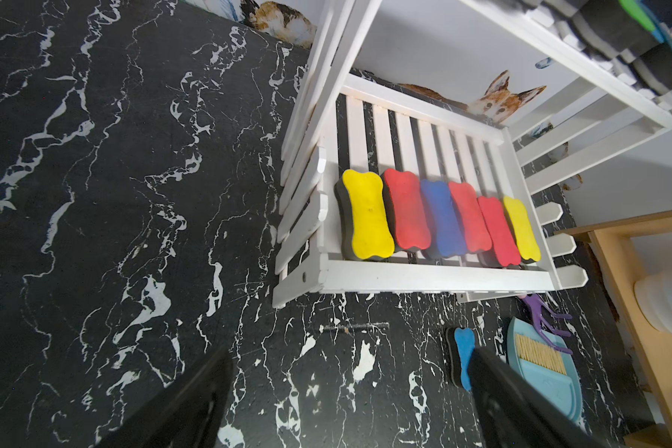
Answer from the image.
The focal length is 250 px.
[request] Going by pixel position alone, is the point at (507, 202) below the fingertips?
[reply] No.
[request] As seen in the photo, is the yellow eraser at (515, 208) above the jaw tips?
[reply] Yes.
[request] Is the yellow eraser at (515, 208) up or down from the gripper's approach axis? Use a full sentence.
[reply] In the tool frame, the vertical direction toward the yellow eraser at (515, 208) is down.
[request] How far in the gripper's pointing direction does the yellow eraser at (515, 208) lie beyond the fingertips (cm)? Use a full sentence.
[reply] Measured along the approach axis, the fingertips are short of the yellow eraser at (515, 208) by 20.1 centimeters.
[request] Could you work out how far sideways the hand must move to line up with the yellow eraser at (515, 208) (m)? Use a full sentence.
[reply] Measured left/right from the fingertips, the yellow eraser at (515, 208) sits 0.189 meters to the right.
